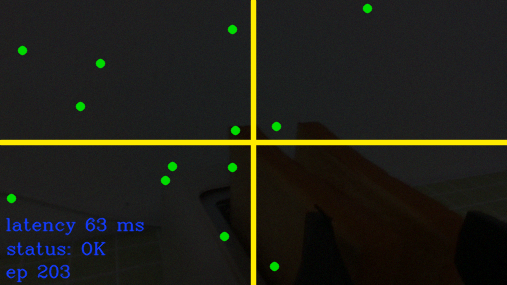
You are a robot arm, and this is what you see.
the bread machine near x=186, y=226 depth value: 22.1 cm
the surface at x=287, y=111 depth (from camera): 47.0 cm
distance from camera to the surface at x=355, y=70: 48.4 cm
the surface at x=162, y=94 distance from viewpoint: 39.2 cm
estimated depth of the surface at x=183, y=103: 40.6 cm
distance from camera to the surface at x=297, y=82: 45.4 cm
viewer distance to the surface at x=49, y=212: 39.6 cm
